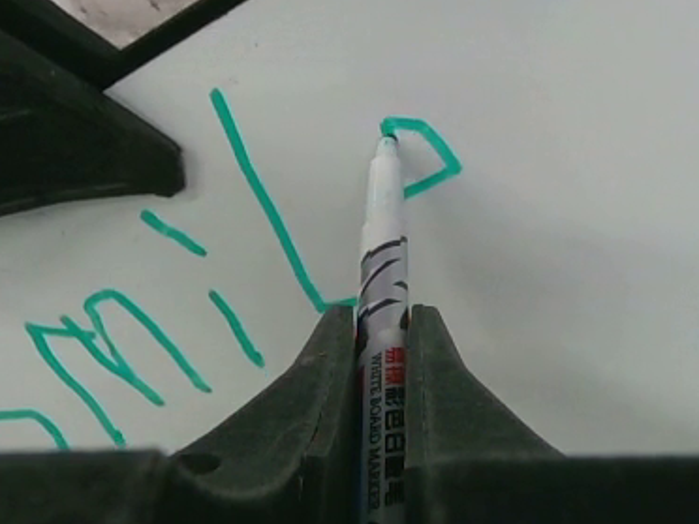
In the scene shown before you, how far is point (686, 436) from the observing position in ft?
0.661

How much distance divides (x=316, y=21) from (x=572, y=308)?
95 millimetres

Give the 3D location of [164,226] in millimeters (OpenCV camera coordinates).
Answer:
(-46, -9, 189)

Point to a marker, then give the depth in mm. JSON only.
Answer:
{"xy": [382, 233], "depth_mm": 152}

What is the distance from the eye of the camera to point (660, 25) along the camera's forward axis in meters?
0.154

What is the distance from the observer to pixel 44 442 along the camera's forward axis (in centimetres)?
22.8

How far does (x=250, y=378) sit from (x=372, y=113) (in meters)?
0.084

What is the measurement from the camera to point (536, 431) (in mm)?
206

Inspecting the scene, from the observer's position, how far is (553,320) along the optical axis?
0.189 m

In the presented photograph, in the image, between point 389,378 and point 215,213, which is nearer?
point 389,378

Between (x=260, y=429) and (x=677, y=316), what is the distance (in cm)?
13.5

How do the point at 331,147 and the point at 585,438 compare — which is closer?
the point at 331,147

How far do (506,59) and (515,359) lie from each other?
0.264 ft

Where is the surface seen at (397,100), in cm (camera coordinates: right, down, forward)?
(1.1, -3.7, 16.6)

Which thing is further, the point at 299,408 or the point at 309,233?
the point at 309,233

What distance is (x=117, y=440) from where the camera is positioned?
22.4 centimetres

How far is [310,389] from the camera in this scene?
0.335ft

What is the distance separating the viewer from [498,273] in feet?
0.606
